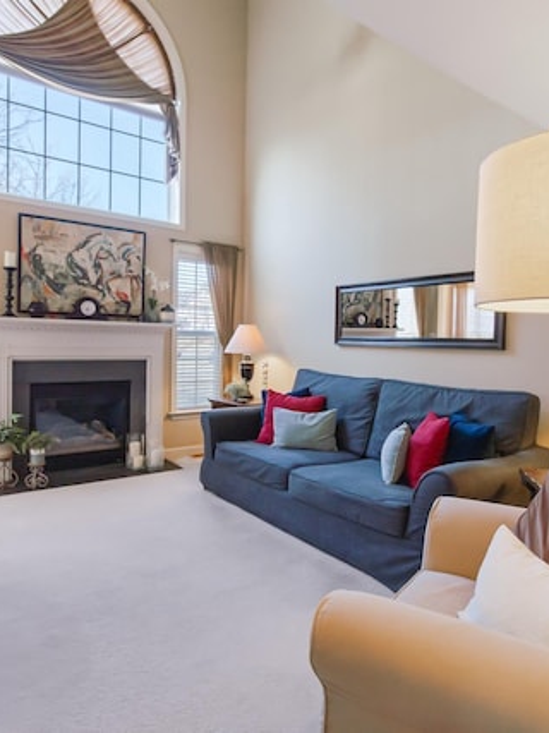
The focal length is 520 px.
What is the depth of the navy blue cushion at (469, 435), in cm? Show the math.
Edges: (447, 438), (493, 438)
Physical span ≈ 25.3 cm
Span in the image = 493 - 447 = 46 px
Depth = focal length × physical span / span in the image = 520 × 25.3 / 46 = 286.0 cm
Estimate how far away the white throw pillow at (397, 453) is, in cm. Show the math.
Edges: (400, 424), (388, 485)
Physical span ≈ 34.6 cm
Span in the image = √((400 - 388)² + (485 - 424)²) = 62 px
Depth = focal length × physical span / span in the image = 520 × 34.6 / 62 = 290.2 cm
